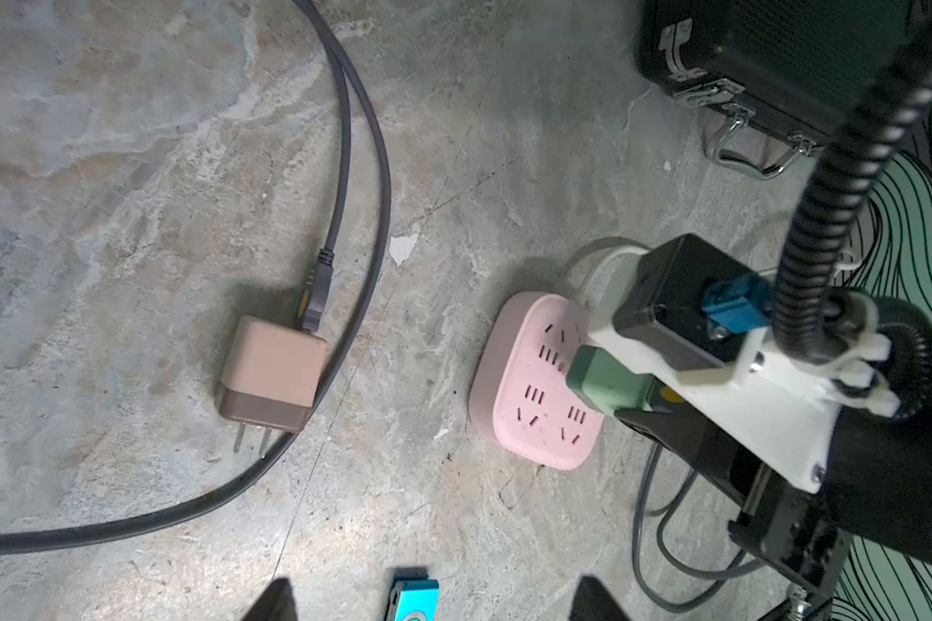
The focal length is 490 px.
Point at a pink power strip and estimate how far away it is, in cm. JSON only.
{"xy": [528, 411], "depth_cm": 30.7}
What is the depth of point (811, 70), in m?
0.371
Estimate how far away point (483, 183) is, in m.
0.310
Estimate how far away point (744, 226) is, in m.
0.460
